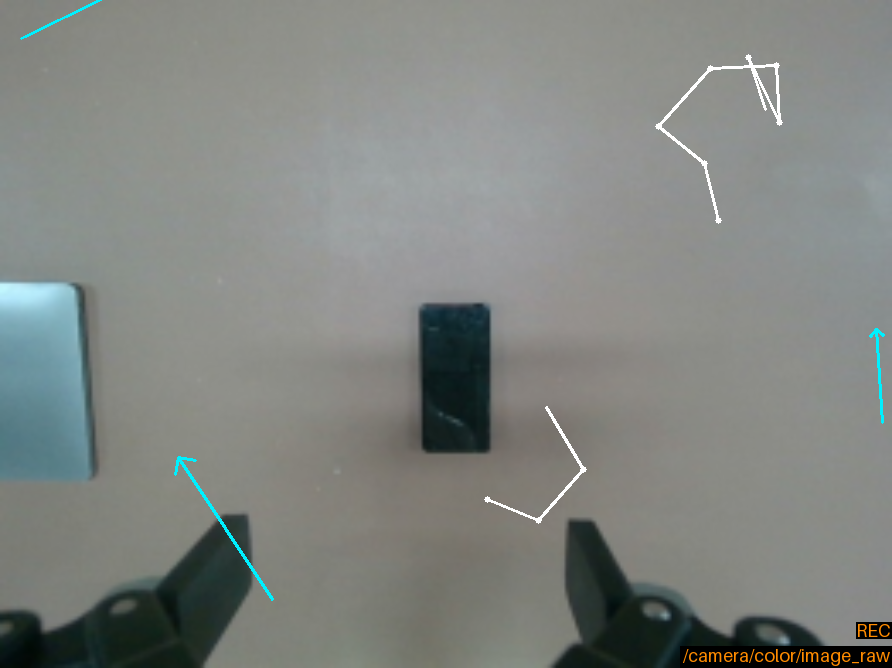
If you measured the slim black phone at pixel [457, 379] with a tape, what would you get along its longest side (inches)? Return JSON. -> {"answer_in": 6.0}
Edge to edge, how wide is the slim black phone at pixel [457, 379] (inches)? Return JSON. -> {"answer_in": 2.8}
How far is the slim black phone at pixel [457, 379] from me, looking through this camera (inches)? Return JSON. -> {"answer_in": 21.8}
